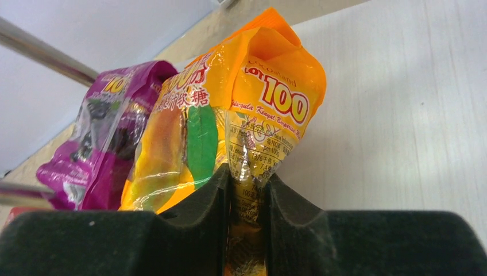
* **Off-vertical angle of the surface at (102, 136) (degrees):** 87 deg
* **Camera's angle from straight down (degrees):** 39 deg
